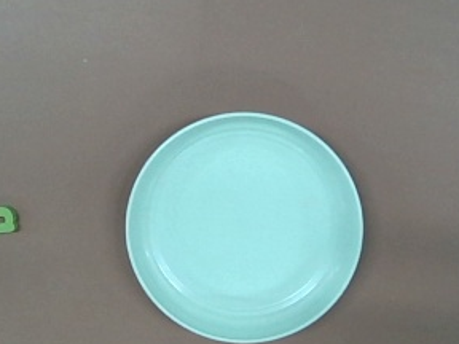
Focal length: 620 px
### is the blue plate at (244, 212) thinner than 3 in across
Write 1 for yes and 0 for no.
0

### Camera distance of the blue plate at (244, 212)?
The camera is 53.1 cm from the blue plate at (244, 212).

